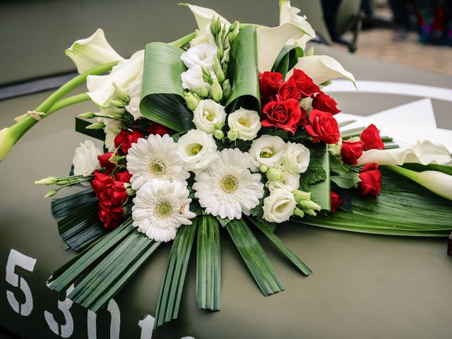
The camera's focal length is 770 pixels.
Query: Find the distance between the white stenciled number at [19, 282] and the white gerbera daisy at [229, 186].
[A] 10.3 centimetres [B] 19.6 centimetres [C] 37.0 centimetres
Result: [C] 37.0 centimetres
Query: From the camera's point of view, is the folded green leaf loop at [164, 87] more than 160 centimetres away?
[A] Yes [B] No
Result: [B] No
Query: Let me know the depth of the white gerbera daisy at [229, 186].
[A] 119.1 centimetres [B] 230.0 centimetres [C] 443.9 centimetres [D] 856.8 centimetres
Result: [A] 119.1 centimetres
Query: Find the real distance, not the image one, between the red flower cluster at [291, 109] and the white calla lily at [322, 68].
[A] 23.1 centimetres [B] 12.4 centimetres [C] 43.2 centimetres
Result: [B] 12.4 centimetres
